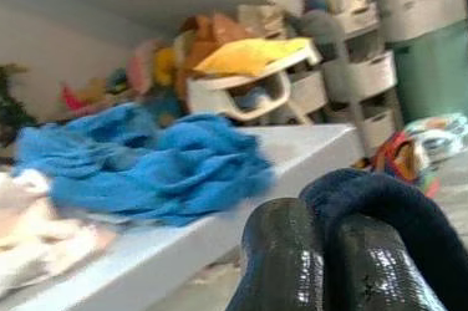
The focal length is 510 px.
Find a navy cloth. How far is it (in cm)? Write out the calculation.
Pixel: (108, 162)
Edges: (18, 147), (271, 180)
Span in pixels = √((271 − 18)² + (180 − 147)²) = 255 px
Real span ≈ 27.9 cm
Depth = focal length × real span / span in pixels = 510 × 27.9 / 255 = 55.8 cm
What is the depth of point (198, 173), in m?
0.506
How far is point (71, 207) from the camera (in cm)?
51.0
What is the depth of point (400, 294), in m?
0.065
